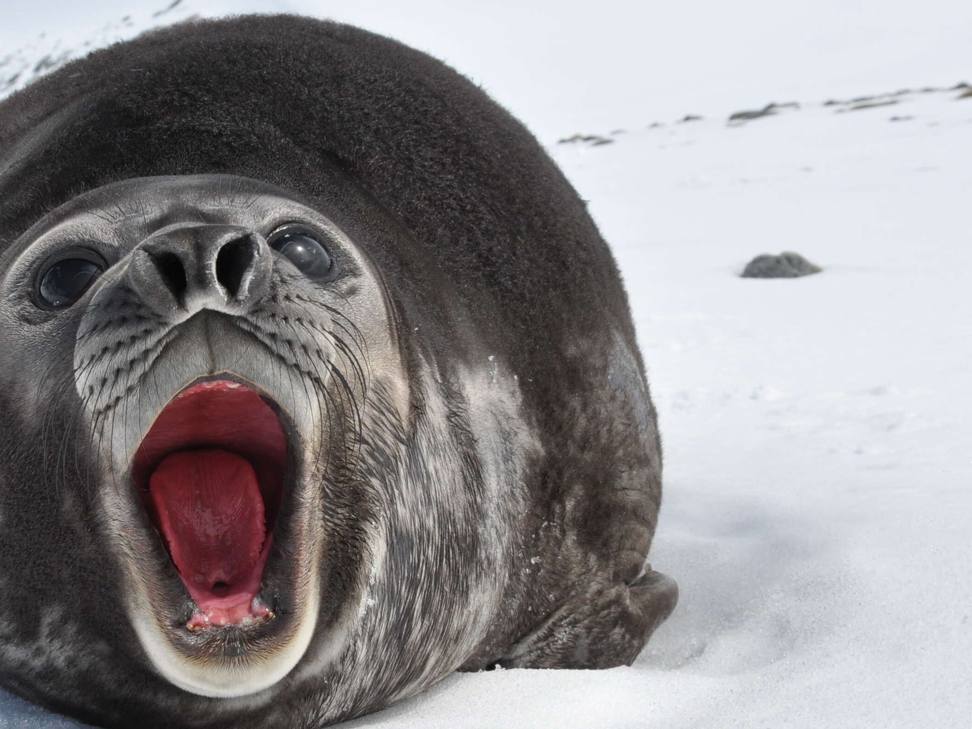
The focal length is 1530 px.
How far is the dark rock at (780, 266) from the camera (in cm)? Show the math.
Edge pixels: (741, 270), (821, 268)
True span ≈ 38.1 cm
Span in pixels = sqrt((821 - 741)^2 + (270 - 268)^2) = 80 px
Distance = focal length * true span / span in pixels = 1530 * 38.1 / 80 = 728.7 cm
